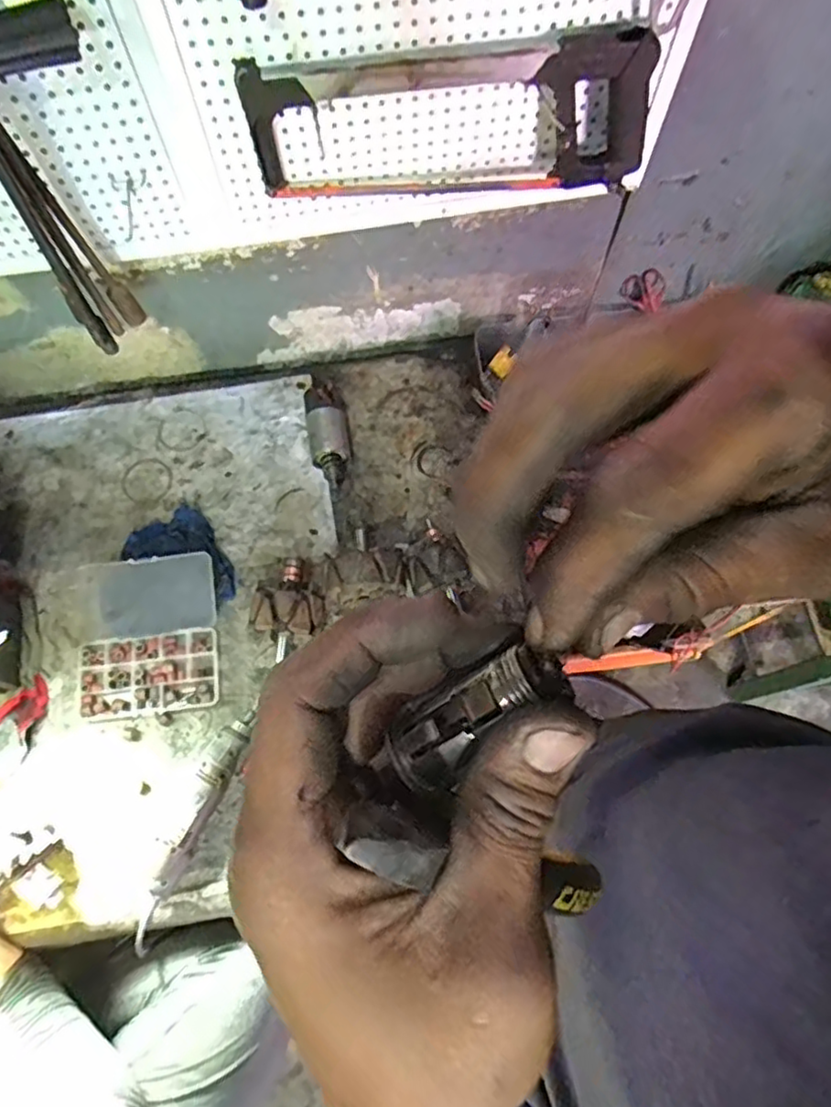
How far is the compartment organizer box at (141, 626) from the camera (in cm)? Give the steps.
Edges: (150, 558), (150, 716)
Actual size ≈ 20.3 cm
Apparent size = 716 - 558 = 158 px
Focal length ≈ 650 px
Distance = focal length · actual size / apparent size = 650 · 20.3 / 158 = 83.5 cm
